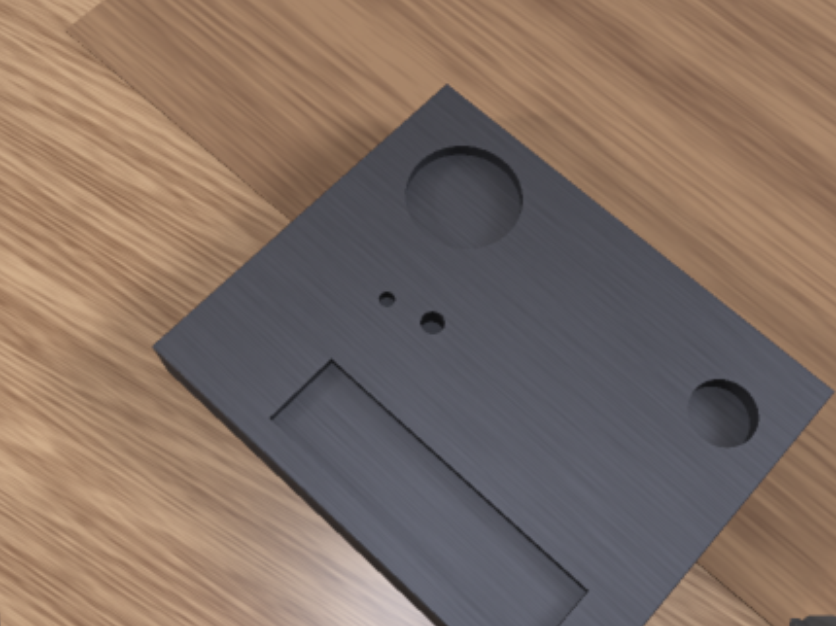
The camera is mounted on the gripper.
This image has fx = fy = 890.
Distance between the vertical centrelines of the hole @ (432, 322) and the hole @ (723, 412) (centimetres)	10
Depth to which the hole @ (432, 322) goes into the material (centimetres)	1
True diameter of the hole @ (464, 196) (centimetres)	4
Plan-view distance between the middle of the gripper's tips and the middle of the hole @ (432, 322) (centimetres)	12
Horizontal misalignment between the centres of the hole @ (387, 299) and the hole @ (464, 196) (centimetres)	5
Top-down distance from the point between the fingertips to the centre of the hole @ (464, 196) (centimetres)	17
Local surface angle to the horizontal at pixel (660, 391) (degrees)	0
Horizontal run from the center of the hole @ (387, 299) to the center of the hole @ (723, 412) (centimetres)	12
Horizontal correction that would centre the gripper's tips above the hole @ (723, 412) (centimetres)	14
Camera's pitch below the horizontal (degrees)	66
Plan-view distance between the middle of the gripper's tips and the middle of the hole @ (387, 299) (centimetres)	13
